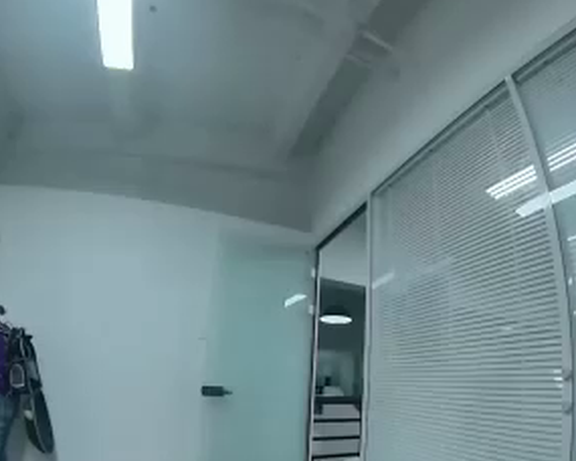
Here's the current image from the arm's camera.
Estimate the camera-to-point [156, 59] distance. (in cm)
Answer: 231
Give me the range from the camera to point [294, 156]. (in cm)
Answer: 316
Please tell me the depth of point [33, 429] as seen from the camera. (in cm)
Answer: 149
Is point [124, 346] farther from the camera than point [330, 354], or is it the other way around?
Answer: point [330, 354]
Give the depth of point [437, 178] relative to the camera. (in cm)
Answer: 147
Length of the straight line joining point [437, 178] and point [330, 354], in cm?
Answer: 186
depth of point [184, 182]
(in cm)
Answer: 268
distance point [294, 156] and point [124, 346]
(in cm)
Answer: 232
